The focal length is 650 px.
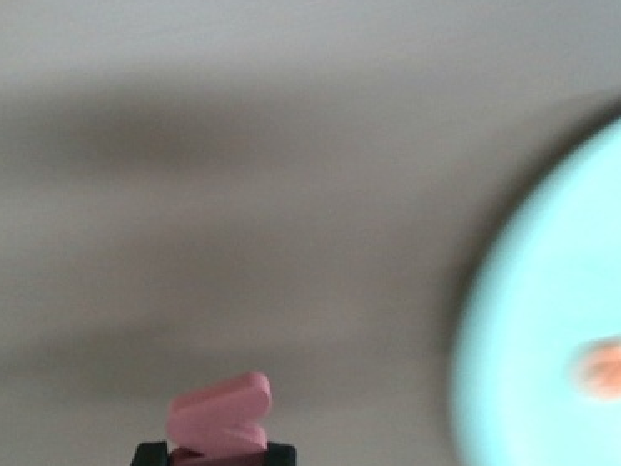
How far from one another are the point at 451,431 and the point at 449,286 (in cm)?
6.3

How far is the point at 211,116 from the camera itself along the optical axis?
21.6 cm

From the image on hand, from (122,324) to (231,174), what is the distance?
6.8 centimetres

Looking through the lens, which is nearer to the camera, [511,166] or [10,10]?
[10,10]

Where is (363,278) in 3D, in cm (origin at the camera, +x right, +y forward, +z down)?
(1.9, 24.1, 1.7)

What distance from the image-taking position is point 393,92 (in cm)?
22.5

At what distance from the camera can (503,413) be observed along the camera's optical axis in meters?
0.252

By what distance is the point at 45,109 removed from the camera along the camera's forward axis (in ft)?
0.675

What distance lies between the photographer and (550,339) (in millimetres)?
255

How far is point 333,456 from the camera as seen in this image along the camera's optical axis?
26.0 centimetres

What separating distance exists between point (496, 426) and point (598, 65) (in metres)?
0.136

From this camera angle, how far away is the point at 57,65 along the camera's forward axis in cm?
20.3

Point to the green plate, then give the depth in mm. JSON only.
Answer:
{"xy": [558, 431], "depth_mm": 266}

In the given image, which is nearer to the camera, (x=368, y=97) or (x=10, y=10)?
(x=10, y=10)

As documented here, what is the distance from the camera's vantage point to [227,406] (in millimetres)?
145

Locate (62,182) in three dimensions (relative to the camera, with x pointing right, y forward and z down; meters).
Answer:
(-0.084, 0.213, -0.017)

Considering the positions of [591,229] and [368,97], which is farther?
[591,229]

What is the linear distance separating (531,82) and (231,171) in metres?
0.109
